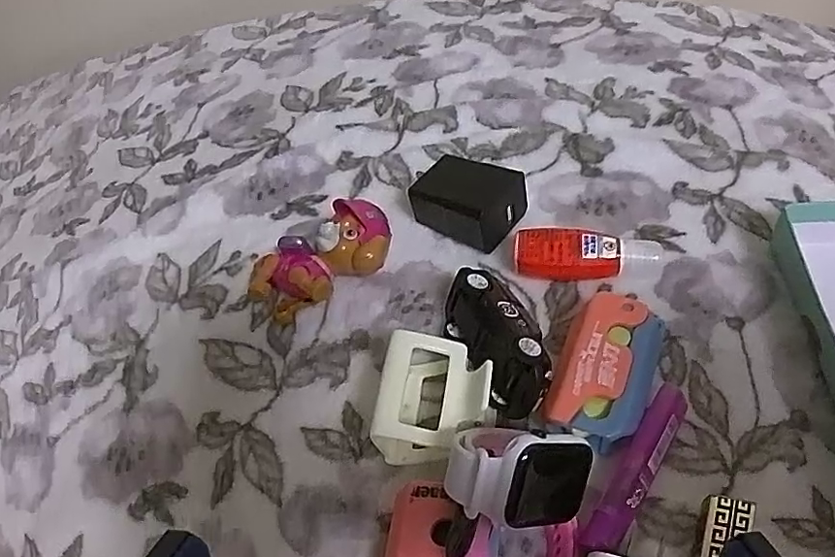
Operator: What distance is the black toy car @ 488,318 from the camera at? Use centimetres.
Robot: 25.9 cm
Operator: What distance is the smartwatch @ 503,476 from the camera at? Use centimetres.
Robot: 19.6 cm
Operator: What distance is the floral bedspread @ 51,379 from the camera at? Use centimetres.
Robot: 30.9 cm
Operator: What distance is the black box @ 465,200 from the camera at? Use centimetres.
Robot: 29.9 cm
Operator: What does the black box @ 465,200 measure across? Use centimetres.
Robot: 6.0 cm
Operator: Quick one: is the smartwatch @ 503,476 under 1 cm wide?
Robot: No
